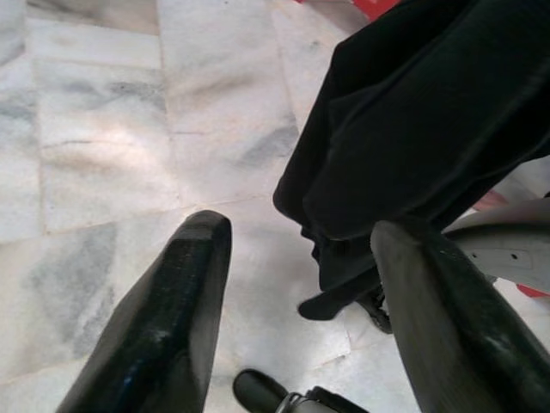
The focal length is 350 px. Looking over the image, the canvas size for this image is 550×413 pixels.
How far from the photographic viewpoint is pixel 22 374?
1.949 ft

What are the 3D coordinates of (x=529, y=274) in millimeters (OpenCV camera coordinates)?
(229, 61, 313)

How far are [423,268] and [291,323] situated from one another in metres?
0.68

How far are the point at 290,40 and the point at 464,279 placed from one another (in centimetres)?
106.0

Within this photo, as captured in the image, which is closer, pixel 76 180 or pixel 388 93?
pixel 388 93

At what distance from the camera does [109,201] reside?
0.73 meters

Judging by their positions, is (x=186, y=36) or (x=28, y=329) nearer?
(x=28, y=329)

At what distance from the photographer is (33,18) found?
0.86 metres

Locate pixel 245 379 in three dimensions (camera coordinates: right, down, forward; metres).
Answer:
(-0.060, 0.317, 0.633)

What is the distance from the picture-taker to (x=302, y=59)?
0.98m

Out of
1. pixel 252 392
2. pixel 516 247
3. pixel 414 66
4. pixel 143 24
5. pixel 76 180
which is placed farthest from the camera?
pixel 143 24

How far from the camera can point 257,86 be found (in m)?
0.92

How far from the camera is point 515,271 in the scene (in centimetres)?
32.6

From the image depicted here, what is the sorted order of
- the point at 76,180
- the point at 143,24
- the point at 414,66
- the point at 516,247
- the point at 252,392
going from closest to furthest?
the point at 414,66 < the point at 516,247 < the point at 252,392 < the point at 76,180 < the point at 143,24

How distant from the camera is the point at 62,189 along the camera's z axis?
719 mm

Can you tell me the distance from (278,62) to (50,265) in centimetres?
74.0

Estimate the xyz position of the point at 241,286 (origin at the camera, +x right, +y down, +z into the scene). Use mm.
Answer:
(-75, 166, 717)

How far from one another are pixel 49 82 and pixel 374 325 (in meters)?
0.92

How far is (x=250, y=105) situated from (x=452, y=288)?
0.88m

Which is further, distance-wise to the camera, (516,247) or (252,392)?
(252,392)

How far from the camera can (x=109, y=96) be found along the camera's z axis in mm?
819

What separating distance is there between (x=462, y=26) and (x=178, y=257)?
0.366 feet

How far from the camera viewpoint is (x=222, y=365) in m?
0.65
